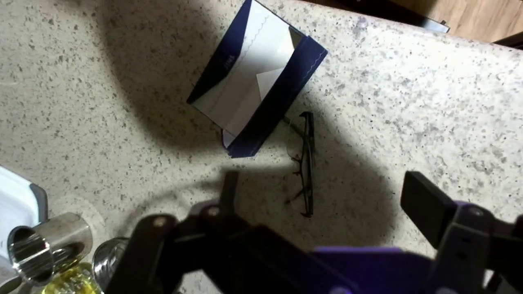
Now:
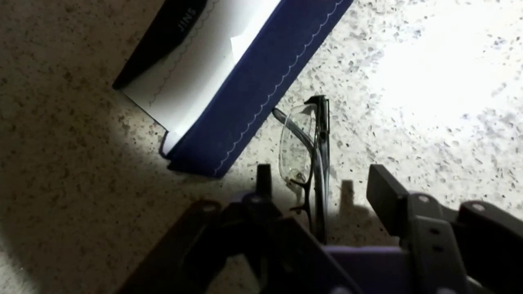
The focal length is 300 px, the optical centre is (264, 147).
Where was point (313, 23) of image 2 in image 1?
[302, 73]
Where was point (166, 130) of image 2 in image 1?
[221, 128]
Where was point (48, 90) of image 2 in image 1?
[144, 102]
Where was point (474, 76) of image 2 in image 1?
[393, 99]
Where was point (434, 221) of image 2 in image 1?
on the gripper
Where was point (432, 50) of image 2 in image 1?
[371, 84]
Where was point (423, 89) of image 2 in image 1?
[365, 106]
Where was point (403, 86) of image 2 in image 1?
[355, 104]
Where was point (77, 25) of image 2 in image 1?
[159, 61]
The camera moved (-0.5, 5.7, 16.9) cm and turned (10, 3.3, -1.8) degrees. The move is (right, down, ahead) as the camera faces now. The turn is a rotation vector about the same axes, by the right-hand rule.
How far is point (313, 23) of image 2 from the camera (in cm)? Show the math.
Match in image 1: (302, 73)
Lens distortion: small
With the camera's turn undone = (302, 73) rotated by (-10, -3.3, 1.8) degrees = (285, 128)
Disparity in y = 128 − 23 = 105 px
Pixels from centre = 128 − 147 = -19 px
Depth = (focal length × move down − pixels from centre × move ahead) ÷ disparity = (300 × 5.7 − (-19) × 16.9) ÷ 105 = (1710 − (-321.1)) ÷ 105 = 2031.1 ÷ 105 = 19.3 cm
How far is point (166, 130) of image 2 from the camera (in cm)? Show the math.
Match in image 1: (221, 128)
Lens distortion: small
With the camera's turn undone = (221, 128) rotated by (-10, -3.3, 1.8) degrees = (203, 179)
Disparity in y = 179 − 130 = 49 px
Pixels from centre = 179 − 147 = 32 px
Depth = (focal length × move down − pixels from centre × move ahead) ÷ disparity = (300 × 5.7 − 32 × 16.9) ÷ 49 = (1710 − 540.8) ÷ 49 = 1169.2 ÷ 49 = 23.9 cm
